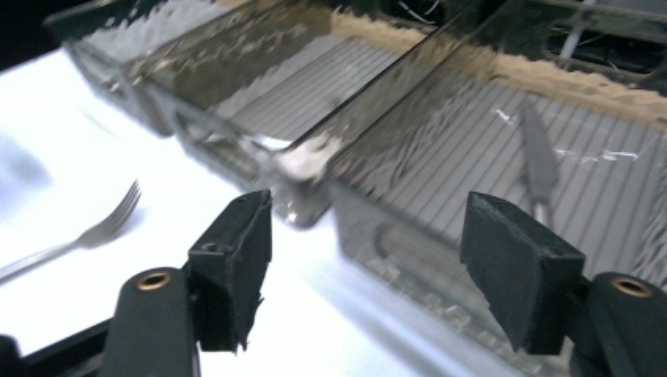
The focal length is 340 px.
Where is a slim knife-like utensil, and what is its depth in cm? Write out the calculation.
Location: (540, 153)
Edge pixels: (524, 164), (557, 161)
Size in pixels = sqrt((557 - 524)^2 + (164 - 161)^2) = 33 px
Actual size ≈ 2.5 cm
Depth = focal length * actual size / size in pixels = 340 * 2.5 / 33 = 25.8 cm
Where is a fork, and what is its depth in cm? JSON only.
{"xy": [85, 236], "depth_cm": 24.8}
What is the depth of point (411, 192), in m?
0.249
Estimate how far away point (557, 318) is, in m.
0.068
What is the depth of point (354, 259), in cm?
20.8
